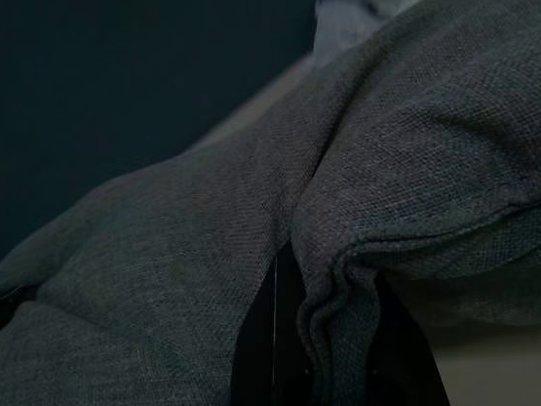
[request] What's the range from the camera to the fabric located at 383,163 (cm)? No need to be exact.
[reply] 7 cm
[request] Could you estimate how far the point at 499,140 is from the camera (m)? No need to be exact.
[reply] 0.07 m
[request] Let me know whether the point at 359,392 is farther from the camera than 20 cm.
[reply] nope
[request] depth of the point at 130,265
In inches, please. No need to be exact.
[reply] 5 in
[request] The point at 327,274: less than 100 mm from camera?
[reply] yep
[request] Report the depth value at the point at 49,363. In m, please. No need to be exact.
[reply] 0.11 m
